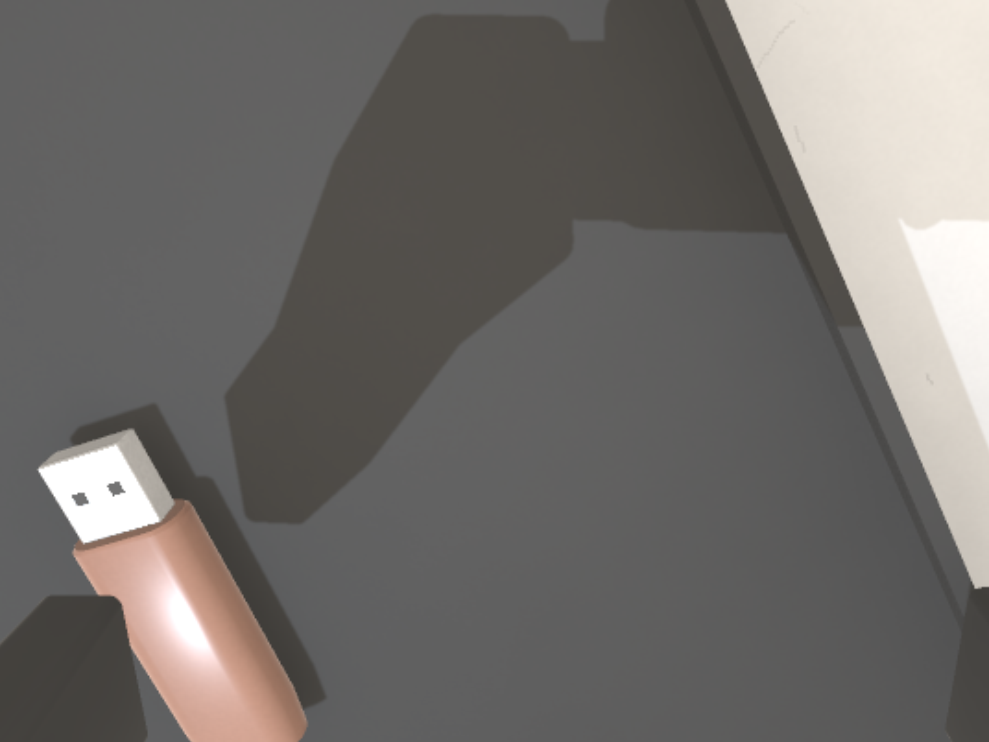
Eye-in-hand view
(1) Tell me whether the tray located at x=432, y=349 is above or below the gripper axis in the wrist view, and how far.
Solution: In the gripper frame, the tray located at x=432, y=349's up/down displacement from the approach line is 1 inch up.
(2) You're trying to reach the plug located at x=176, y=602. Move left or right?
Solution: In this image, the plug located at x=176, y=602 sits on the gripper's left.
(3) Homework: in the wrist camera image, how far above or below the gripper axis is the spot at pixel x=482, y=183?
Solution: On the wrist cam picture, the spot at pixel x=482, y=183 is away from where the fingers aim, vertically, by 2 inches up.
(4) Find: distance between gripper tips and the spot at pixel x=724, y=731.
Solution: The spot at pixel x=724, y=731 is located 2 inches from the end effector's fingertips.
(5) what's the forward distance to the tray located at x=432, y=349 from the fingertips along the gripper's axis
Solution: The forward distance from the fingertips along the gripper's axis to the tray located at x=432, y=349 is 1 inch.
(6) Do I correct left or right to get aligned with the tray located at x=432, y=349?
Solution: The tray located at x=432, y=349 lies to the gripper's left.
